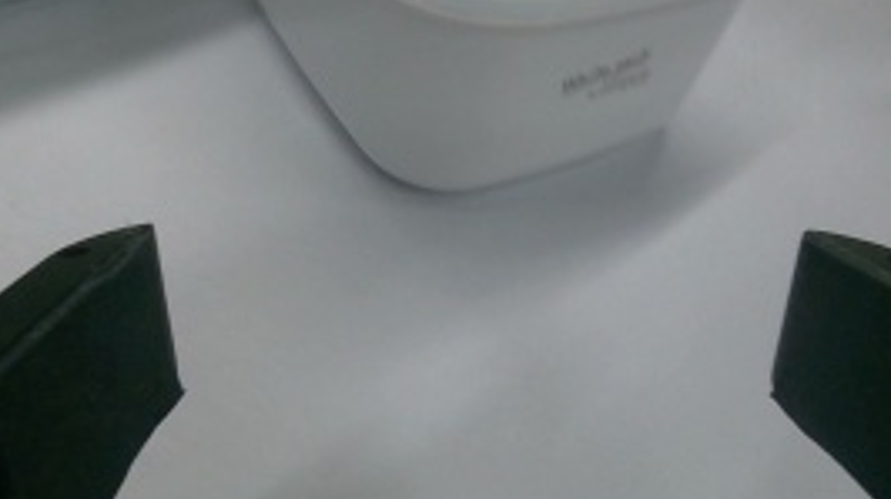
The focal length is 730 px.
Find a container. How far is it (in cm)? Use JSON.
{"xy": [500, 11], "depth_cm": 13.3}
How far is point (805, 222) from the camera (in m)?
0.20
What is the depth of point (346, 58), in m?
0.17
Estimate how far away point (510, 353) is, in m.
0.16
